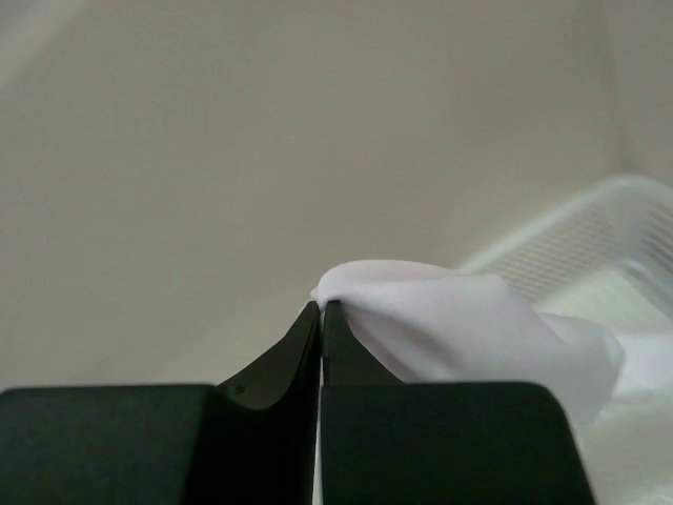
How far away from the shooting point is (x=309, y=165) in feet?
1.287

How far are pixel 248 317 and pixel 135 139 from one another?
0.235m

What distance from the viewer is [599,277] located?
495 mm

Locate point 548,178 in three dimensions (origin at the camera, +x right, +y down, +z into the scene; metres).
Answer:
(0.237, -0.088, 0.463)

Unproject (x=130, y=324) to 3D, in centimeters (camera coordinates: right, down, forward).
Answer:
(-23.3, 7.7, 46.2)

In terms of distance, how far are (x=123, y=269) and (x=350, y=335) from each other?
379 millimetres

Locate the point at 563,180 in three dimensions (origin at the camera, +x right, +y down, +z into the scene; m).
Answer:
(0.257, -0.087, 0.469)

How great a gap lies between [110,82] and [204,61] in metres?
0.074

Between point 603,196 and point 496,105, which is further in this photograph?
point 603,196

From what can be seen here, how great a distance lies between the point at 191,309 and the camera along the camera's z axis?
467 millimetres

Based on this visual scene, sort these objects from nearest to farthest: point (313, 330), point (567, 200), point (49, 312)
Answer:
point (313, 330) < point (49, 312) < point (567, 200)

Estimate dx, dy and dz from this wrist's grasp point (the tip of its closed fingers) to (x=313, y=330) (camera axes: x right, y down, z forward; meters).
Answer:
(-0.002, 0.002, -0.033)

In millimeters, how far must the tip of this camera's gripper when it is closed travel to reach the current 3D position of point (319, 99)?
258

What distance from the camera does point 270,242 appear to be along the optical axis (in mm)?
435

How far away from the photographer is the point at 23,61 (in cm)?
30.2

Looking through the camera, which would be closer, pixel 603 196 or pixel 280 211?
pixel 280 211

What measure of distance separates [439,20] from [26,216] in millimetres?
395

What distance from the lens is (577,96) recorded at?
40.6 centimetres

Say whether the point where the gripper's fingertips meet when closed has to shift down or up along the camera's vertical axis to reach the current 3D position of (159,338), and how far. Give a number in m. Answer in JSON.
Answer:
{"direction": "down", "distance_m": 0.077}

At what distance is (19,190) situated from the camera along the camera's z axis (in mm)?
350

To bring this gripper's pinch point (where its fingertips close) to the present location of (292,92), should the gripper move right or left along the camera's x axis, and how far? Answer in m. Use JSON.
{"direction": "left", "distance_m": 0.033}

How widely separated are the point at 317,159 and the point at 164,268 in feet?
0.638

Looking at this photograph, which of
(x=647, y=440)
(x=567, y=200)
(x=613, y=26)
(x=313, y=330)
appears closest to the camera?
(x=313, y=330)

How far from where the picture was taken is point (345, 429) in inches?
1.24

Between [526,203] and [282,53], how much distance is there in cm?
32.0

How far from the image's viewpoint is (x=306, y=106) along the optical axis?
35.7 centimetres

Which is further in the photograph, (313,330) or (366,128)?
(366,128)
